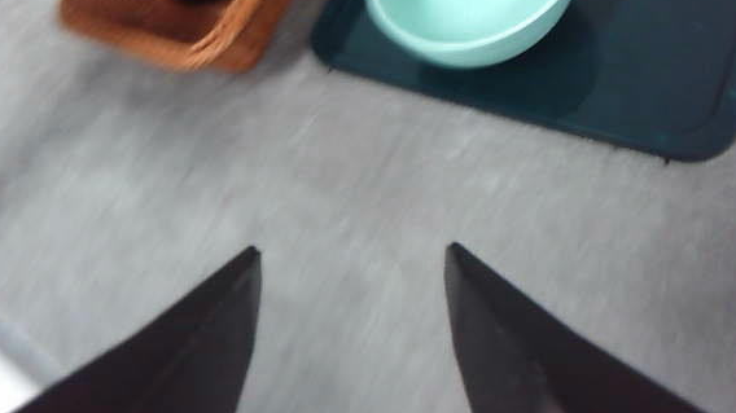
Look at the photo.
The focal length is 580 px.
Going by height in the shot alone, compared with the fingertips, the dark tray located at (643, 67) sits higher.
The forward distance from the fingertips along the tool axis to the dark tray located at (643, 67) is 0.201 metres.
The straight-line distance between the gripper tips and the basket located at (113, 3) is 0.441 metres.
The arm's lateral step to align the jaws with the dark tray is 0.157 metres right.
